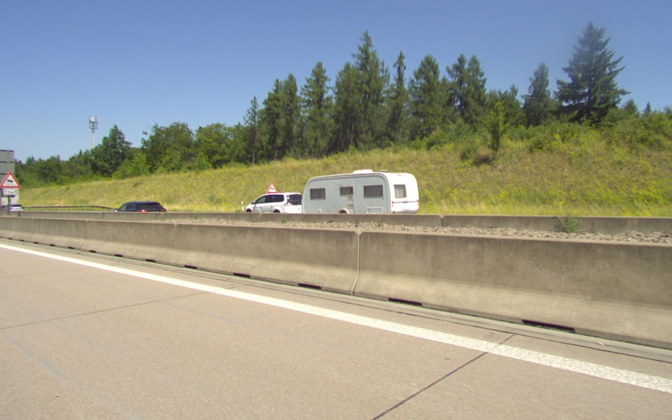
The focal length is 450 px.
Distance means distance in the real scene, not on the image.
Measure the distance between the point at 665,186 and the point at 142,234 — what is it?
25.5m

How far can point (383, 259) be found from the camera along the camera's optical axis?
697cm

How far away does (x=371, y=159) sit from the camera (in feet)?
143

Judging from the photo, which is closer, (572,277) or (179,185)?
(572,277)

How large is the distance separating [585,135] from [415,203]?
18982 millimetres

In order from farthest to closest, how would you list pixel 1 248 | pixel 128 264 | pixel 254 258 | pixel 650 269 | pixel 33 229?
pixel 33 229 > pixel 1 248 > pixel 128 264 > pixel 254 258 > pixel 650 269

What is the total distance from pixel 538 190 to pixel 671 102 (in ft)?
38.1

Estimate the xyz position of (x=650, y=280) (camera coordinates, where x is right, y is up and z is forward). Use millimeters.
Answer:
(3257, -712, 4607)

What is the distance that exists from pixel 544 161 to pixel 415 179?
50.3ft

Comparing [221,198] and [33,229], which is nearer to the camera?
[33,229]

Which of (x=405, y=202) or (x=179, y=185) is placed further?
(x=179, y=185)

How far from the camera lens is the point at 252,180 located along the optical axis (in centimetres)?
5324

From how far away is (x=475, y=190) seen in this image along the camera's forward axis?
31819mm

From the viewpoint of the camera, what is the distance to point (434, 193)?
21032mm

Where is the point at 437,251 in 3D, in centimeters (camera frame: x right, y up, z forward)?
(142, -56, 633)

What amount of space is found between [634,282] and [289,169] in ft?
156

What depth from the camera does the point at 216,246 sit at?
396 inches

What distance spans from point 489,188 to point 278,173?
27.0 metres

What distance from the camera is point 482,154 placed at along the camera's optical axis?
116ft

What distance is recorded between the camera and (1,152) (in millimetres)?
28901

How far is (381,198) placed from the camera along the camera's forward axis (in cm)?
2184

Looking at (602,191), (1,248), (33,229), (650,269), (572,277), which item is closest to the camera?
(650,269)

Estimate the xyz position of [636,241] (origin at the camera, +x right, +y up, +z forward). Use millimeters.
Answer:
(3667, -376, 5410)
